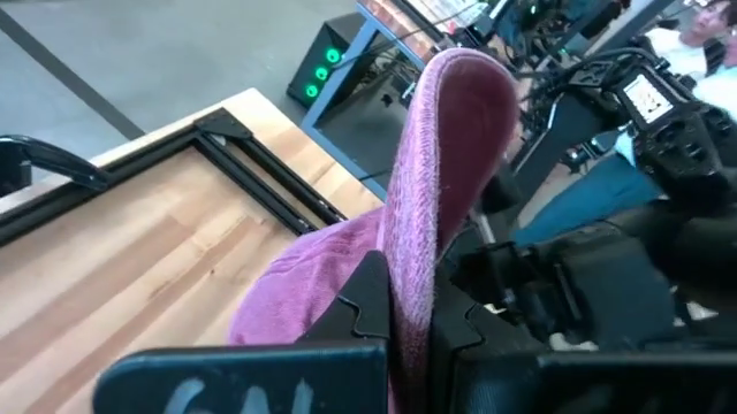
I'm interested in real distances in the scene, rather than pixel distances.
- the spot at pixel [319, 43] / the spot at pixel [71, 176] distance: 1683 millimetres
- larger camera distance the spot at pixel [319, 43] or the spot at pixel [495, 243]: the spot at pixel [319, 43]
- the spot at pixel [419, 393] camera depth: 72 millimetres
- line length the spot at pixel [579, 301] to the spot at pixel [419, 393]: 157 millimetres
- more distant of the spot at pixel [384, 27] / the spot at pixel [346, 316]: the spot at pixel [384, 27]
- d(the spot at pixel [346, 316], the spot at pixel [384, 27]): 1524 millimetres
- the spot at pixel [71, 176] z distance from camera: 373 millimetres
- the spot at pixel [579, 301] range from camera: 193 millimetres
